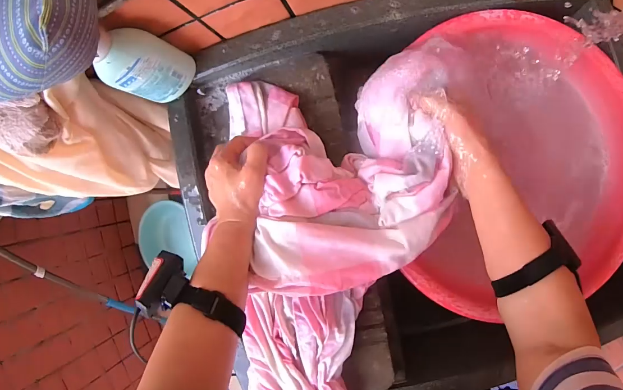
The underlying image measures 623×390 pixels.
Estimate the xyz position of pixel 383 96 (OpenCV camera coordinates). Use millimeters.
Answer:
(79, -110, 368)

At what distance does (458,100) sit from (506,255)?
0.614 feet

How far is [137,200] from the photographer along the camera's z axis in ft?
4.497

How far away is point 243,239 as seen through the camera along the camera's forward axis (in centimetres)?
36.0

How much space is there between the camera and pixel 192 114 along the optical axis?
0.467m

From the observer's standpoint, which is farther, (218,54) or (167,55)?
(218,54)

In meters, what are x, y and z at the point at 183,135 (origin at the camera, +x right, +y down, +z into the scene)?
(-0.183, -0.084, 0.462)

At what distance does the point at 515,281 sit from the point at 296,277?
218 mm

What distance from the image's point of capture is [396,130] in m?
0.364

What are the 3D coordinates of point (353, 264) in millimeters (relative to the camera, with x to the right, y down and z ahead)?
(42, 72, 347)

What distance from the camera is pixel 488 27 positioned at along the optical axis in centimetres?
38.4

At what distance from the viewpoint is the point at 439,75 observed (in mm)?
355

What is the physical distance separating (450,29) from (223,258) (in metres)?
0.399

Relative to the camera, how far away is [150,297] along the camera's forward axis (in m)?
0.297

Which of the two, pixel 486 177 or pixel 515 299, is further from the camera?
pixel 486 177

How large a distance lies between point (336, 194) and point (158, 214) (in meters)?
1.030

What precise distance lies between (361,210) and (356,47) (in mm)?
253

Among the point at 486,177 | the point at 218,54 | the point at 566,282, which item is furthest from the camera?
the point at 218,54

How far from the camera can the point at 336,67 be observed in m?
0.513

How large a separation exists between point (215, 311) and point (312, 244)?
0.384ft

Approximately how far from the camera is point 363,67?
512 millimetres

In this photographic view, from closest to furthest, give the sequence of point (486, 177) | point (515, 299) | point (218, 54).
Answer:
point (515, 299) → point (486, 177) → point (218, 54)
